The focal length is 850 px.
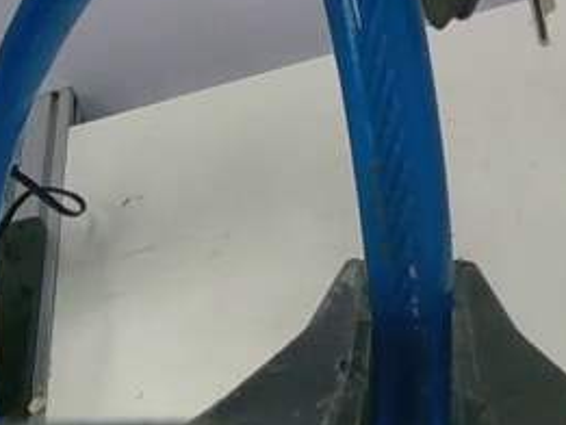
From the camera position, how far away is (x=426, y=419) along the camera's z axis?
11.6 centimetres

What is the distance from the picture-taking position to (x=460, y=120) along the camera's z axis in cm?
65.8

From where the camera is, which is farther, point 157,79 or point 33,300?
point 157,79

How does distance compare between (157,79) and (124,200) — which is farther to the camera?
(157,79)

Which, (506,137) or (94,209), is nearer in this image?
(506,137)

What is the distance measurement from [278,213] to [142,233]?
10.4 cm

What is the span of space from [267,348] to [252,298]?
0.151 feet

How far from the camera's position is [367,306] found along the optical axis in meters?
0.118

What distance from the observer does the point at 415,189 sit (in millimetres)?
109

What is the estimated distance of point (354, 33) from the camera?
0.358ft

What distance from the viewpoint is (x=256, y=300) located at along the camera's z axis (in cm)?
56.3

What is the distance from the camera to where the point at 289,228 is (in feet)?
1.999

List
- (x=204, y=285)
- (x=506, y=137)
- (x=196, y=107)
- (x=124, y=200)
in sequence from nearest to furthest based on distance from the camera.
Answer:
(x=204, y=285) → (x=506, y=137) → (x=124, y=200) → (x=196, y=107)

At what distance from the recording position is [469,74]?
2.315ft

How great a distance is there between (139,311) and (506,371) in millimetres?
508

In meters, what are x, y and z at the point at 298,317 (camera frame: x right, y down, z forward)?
(0.011, 0.066, 0.541)

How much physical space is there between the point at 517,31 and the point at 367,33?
68.0 centimetres

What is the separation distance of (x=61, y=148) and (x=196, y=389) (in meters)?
0.336

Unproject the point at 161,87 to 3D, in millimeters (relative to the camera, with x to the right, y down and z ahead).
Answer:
(-120, -127, 879)

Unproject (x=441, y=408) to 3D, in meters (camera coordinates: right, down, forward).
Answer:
(0.022, 0.027, 0.116)

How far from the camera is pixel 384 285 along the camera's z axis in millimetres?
113

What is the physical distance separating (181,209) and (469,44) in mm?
297

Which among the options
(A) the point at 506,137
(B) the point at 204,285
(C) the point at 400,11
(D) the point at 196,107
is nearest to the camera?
(C) the point at 400,11
